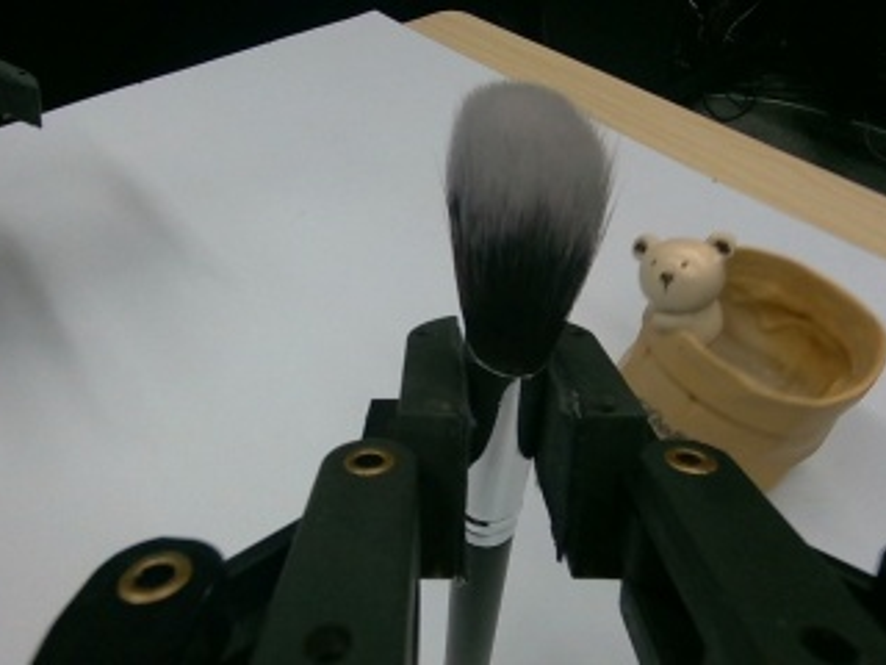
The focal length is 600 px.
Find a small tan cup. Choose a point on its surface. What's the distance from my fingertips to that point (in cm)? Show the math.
Where the fingertips would meet: pixel (492, 367), depth ~ 11.2 cm
Small tan cup: pixel (771, 367), depth ~ 25.2 cm
Forward = object depth - fingertip depth = 25.2 - 11.2 = 14.0 cm
Right of the fingertips ~ 12.8 cm
Down from the fingertips ~ 0.8 cm
Distance = sqrt(forward**2 + right**2 + down**2) = sqrt(14.0**2 + 12.8**2 + 0.8**2) = 19.0 cm
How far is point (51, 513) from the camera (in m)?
0.249
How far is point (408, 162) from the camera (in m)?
0.423
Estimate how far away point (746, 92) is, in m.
1.725
